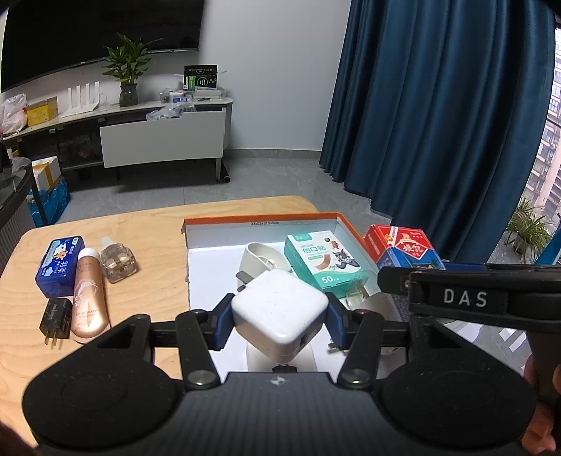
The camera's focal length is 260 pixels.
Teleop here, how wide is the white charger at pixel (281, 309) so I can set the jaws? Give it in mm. 42 millimeters
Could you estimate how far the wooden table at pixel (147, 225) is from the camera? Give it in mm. 372 millimeters
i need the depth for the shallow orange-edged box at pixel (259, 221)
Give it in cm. 34.4 centimeters
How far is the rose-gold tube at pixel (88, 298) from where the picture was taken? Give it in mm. 222 millimeters
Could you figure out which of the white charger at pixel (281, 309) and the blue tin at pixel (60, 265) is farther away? the blue tin
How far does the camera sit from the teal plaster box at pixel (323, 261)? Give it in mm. 304 millimeters
